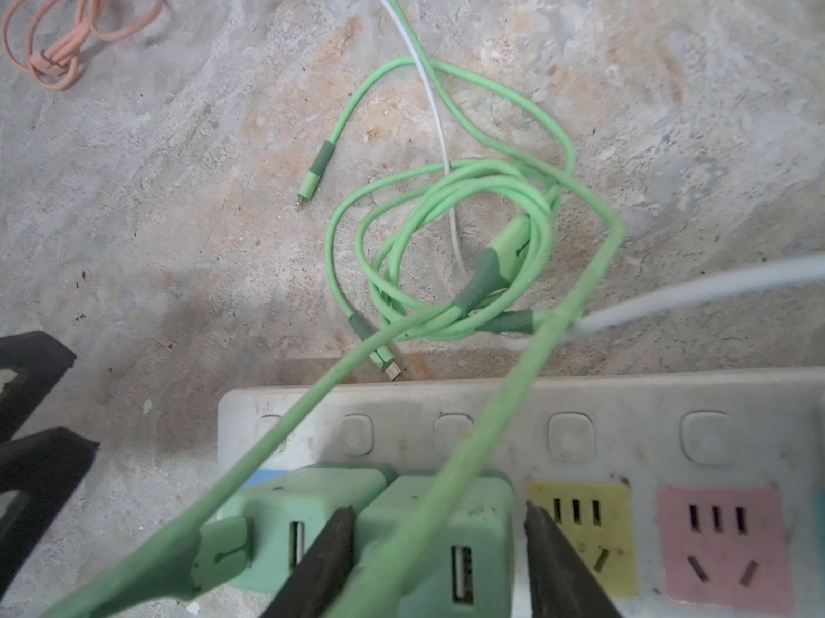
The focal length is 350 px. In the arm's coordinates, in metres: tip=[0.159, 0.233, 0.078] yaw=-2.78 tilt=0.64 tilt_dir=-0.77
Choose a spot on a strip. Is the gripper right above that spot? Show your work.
Strip: pixel (637, 418)
Where the gripper would land: (436, 528)
Offset right in the image ≈ 0.058 m
Offset up in the image ≈ 0.024 m
Image right, in the arm's axes = (cos(yaw), sin(yaw)) = (cos(-2.78), sin(-2.78)) = (-0.935, -0.354)
Image up, in the arm's axes = (-sin(yaw), cos(yaw)) = (0.354, -0.935)
Move = offset right × image right + offset up × image up = 0.058 × (-0.935, -0.354) + 0.024 × (0.354, -0.935) = (-0.046, -0.043) m
New position = tip + move = (0.159, 0.233) + (-0.046, -0.043) = (0.113, 0.190) m
Distance to move = √((-0.046)² + (-0.043)²) = 0.063 m
Lined up (within 0.02 m)? 0.063 ≥ 0.02, so no
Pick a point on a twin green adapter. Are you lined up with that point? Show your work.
Twin green adapter: pixel (291, 527)
Where the gripper would land: (436, 528)
Offset right in the image ≈ -0.041 m
Offset up in the image ≈ -0.002 m
Image right, in the arm's axes = (cos(yaw), sin(yaw)) = (cos(-2.78), sin(-2.78)) = (-0.935, -0.354)
Image up, in the arm's axes = (-sin(yaw), cos(yaw)) = (0.354, -0.935)
Move = offset right × image right + offset up × image up = -0.041 × (-0.935, -0.354) + (-0.002) × (0.354, -0.935) = (0.038, 0.016) m
New position = tip + move = (0.159, 0.233) + (0.038, 0.016) = (0.197, 0.249) m
Distance to move = √(0.038² + 0.016²) = 0.041 m
Lined up (within 0.02 m)? 0.041 ≥ 0.02, so no
